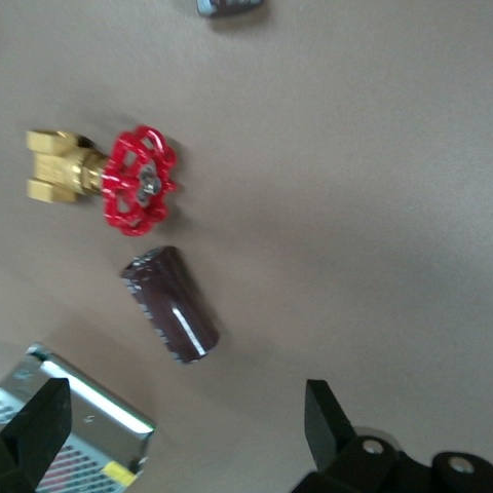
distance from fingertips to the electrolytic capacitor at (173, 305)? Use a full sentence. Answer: Measured from the fingertips, the electrolytic capacitor at (173, 305) is 58 mm away.
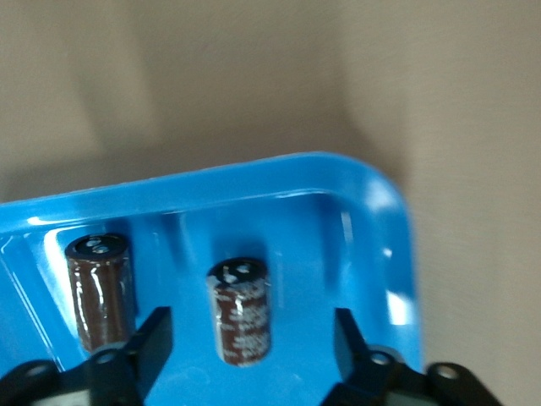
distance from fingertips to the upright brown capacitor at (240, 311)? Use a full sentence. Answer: Measured from the fingertips, the upright brown capacitor at (240, 311) is 15 mm away.
